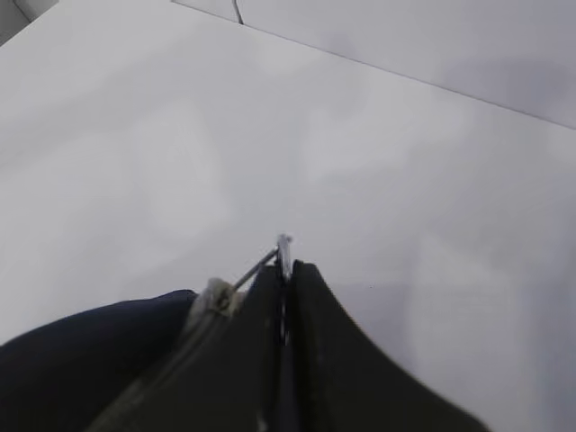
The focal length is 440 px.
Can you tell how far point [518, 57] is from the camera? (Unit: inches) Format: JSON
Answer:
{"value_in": 13.2}
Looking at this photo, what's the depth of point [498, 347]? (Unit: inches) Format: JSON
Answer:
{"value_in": 11.4}
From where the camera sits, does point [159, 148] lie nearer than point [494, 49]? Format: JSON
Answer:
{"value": false}
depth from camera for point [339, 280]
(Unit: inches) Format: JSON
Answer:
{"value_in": 13.3}
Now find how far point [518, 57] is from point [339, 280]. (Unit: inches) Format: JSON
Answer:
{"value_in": 8.5}
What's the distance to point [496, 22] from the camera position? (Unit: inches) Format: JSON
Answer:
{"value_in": 12.7}
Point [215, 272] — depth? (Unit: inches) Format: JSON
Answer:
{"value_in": 14.2}
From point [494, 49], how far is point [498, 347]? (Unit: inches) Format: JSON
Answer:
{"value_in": 8.6}
